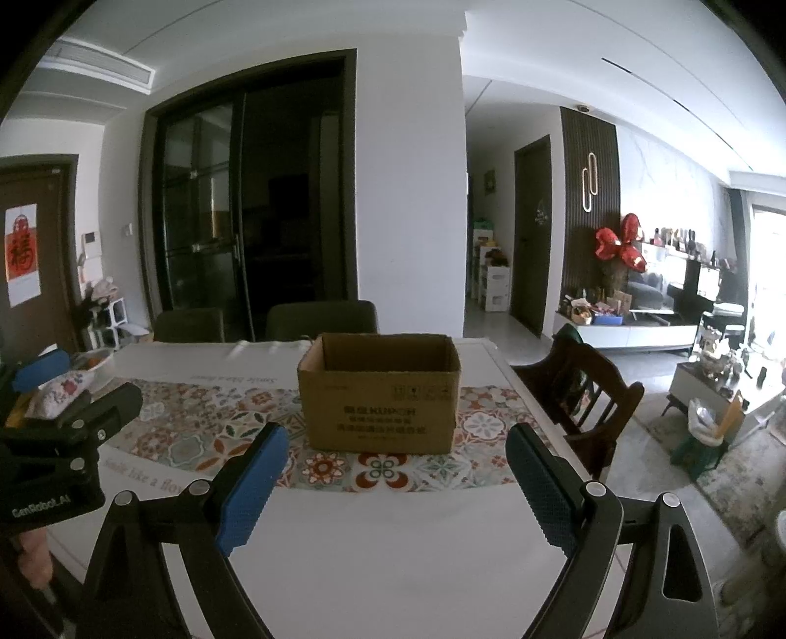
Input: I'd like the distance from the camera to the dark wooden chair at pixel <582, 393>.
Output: The dark wooden chair at pixel <582, 393> sits about 66.0cm away.
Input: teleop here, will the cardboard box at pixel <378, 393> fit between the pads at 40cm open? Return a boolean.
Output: true
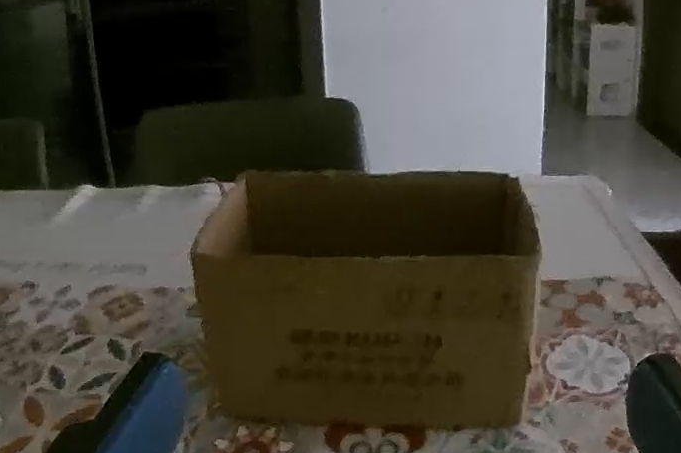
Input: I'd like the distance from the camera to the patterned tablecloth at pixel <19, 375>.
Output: The patterned tablecloth at pixel <19, 375> sits about 47.3cm away.
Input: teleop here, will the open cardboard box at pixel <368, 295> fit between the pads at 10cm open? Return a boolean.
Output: false
